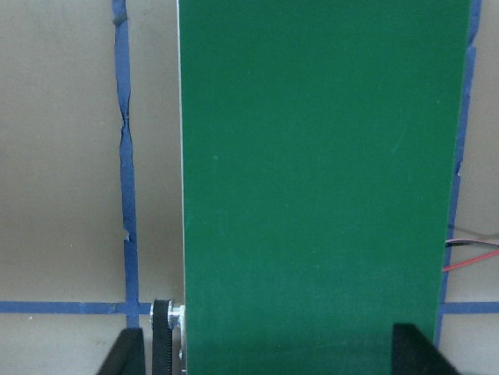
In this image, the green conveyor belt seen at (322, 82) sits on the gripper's right.
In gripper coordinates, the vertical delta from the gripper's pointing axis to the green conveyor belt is 11 centimeters up.
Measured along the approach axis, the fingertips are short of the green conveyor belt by 7 centimeters.
